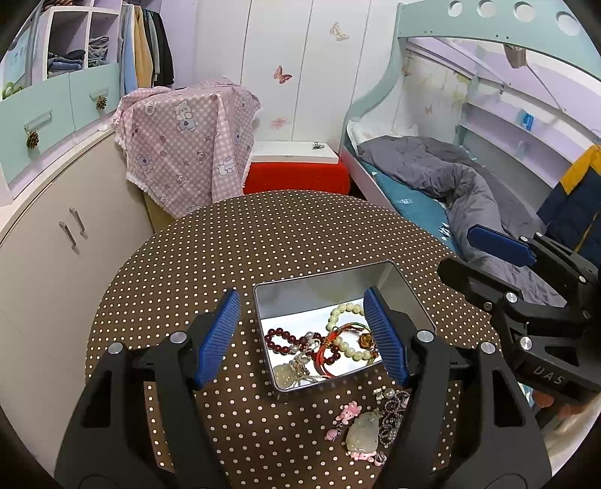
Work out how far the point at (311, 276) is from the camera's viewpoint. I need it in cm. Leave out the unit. 20.1
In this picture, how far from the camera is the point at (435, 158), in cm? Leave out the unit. 119.7
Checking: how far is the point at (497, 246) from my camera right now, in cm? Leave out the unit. 12.4
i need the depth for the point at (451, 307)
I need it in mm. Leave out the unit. 260
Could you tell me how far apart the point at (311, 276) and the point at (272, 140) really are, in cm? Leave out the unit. 155.9
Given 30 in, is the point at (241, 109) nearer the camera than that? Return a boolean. false
